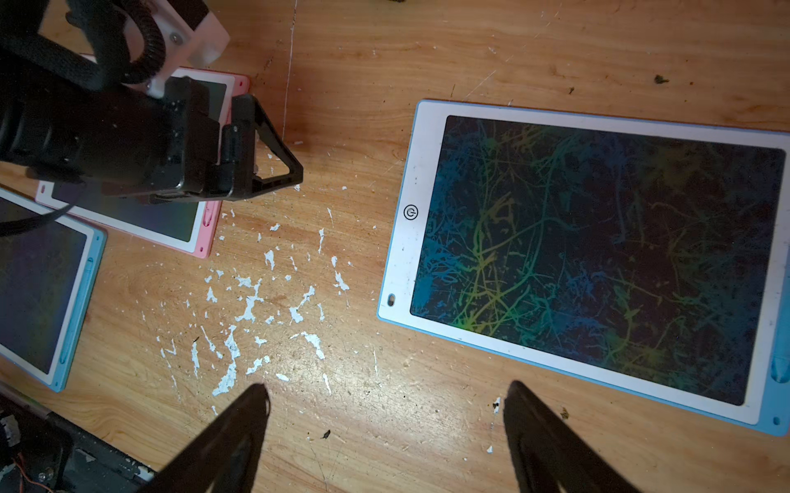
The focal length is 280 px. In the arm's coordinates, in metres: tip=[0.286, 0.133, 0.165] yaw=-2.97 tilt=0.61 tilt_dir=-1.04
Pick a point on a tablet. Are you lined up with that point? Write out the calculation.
Tablet: pixel (591, 240)
Where the gripper would land if lowered vertically: (430, 323)
Offset right in the image ≈ 0.123 m
Offset up in the image ≈ 0.065 m
Image right, in the arm's axes = (cos(yaw), sin(yaw)) = (cos(-2.97), sin(-2.97)) = (-0.985, -0.171)
Image up, in the arm's axes = (-sin(yaw), cos(yaw)) = (0.171, -0.985)
Move = offset right × image right + offset up × image up = 0.123 × (-0.985, -0.171) + 0.065 × (0.171, -0.985) = (-0.110, -0.085) m
Goal = tip + move = (0.286, 0.133) + (-0.110, -0.085) = (0.176, 0.048) m
Length of the move = √((-0.110)² + (-0.085)²) = 0.139 m
Lined up (within 0.02 m)? 0.139 ≥ 0.02, so no
